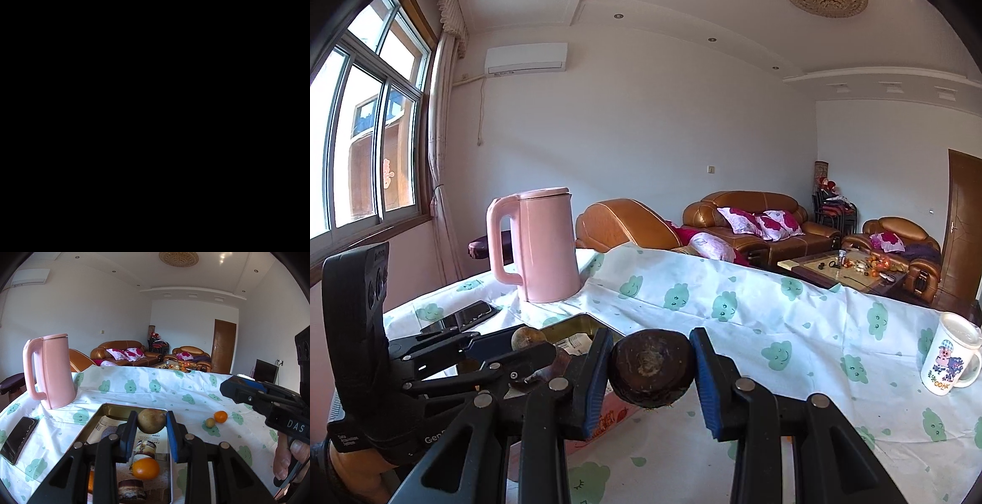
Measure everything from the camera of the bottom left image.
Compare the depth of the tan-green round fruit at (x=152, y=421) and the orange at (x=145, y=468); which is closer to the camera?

I'd say the tan-green round fruit.

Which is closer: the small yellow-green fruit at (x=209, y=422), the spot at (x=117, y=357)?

The small yellow-green fruit at (x=209, y=422) is in front.

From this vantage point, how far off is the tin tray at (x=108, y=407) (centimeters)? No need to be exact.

26 cm or so.

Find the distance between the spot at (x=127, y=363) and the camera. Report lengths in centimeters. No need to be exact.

It's roughly 234 cm from the lens.

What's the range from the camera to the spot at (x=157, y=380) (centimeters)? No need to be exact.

Looks like 47 cm.

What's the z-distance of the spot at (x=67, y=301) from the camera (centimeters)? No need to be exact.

It's about 146 cm away.

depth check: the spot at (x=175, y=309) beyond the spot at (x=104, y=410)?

yes

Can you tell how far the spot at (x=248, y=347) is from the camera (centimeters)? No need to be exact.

It's about 246 cm away.

